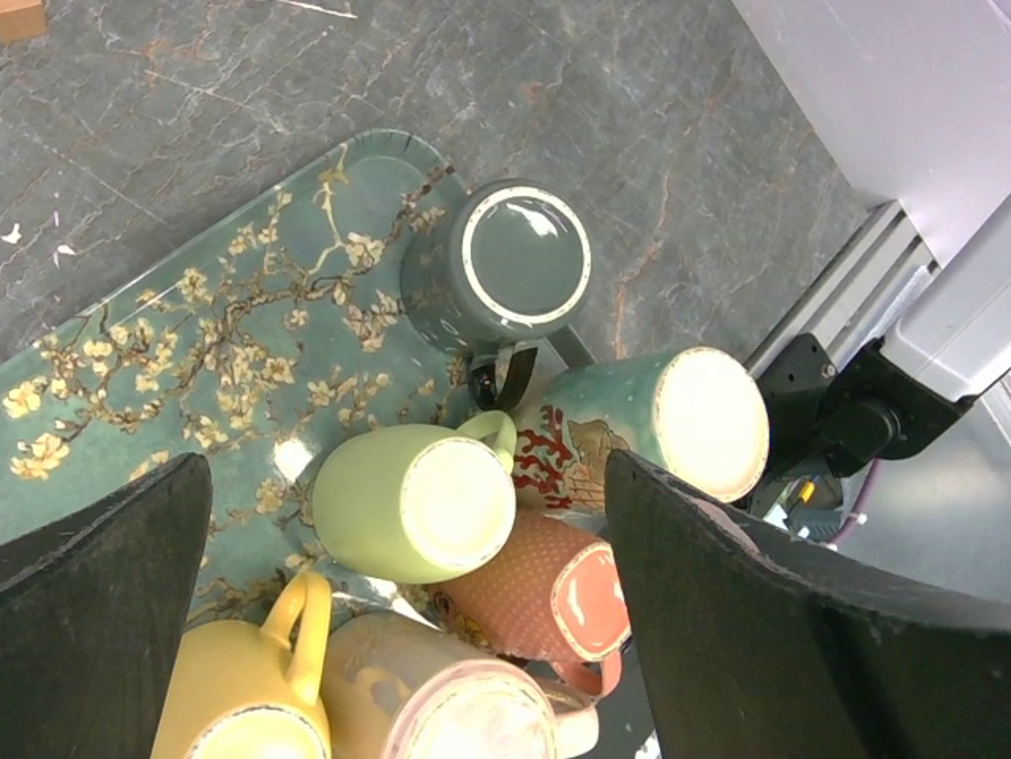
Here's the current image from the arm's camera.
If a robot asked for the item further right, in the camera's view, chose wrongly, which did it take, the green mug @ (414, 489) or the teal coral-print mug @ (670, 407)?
The green mug
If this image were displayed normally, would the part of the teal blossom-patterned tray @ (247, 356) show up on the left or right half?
Left
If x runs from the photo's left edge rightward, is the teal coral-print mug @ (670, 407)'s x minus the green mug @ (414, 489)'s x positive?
Yes
